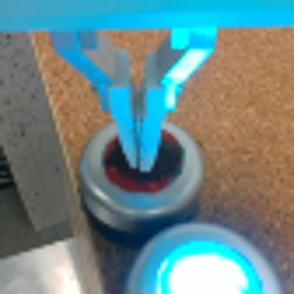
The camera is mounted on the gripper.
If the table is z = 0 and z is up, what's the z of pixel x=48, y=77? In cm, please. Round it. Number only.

0

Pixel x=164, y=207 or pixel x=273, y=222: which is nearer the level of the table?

pixel x=273, y=222

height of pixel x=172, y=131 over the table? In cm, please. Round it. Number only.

4

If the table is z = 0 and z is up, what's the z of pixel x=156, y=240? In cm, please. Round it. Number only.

4

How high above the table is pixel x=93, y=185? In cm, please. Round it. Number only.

4

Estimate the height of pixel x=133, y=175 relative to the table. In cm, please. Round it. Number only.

4

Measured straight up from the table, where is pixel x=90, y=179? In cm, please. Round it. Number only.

4

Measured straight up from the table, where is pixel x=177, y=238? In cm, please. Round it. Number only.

4

